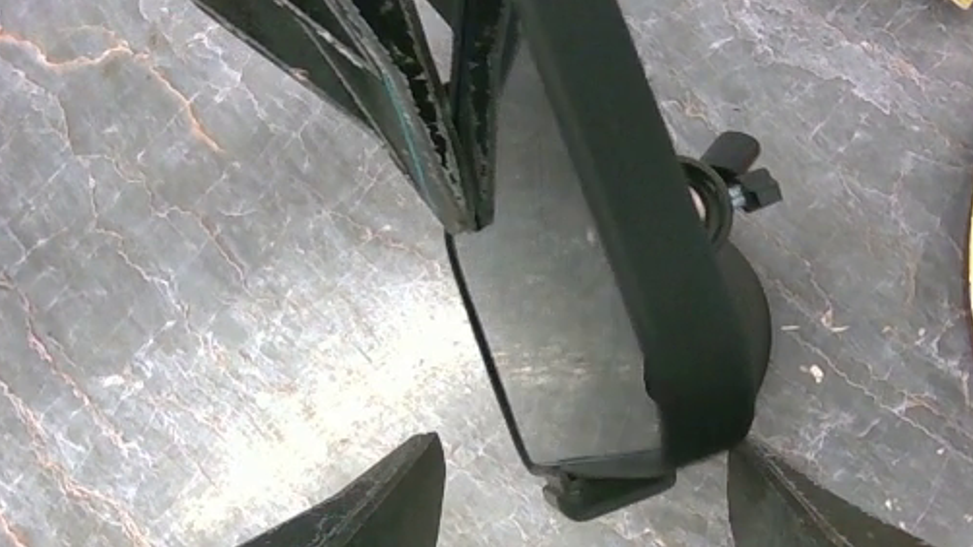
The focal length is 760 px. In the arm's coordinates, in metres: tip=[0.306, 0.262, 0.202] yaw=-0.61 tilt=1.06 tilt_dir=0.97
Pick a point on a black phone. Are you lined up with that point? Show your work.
Black phone: at (561, 272)
Spot straight below the gripper: (598, 481)
Offset right in the image ≈ -0.003 m
Offset up in the image ≈ 0.026 m
Image right, in the arm's axes = (cos(yaw), sin(yaw)) = (cos(-0.61), sin(-0.61)) = (0.820, -0.573)
Image up, in the arm's axes = (-sin(yaw), cos(yaw)) = (0.573, 0.820)
Move = offset right · image right + offset up · image up = -0.003 · (0.820, -0.573) + 0.026 · (0.573, 0.820) = (0.012, 0.023) m
Target = tip + move = (0.306, 0.262) + (0.012, 0.023) = (0.318, 0.285) m
Length of the move = √(0.012² + 0.023²) = 0.026 m
Lined up (within 0.02 m)? 0.026 ≥ 0.02, so no
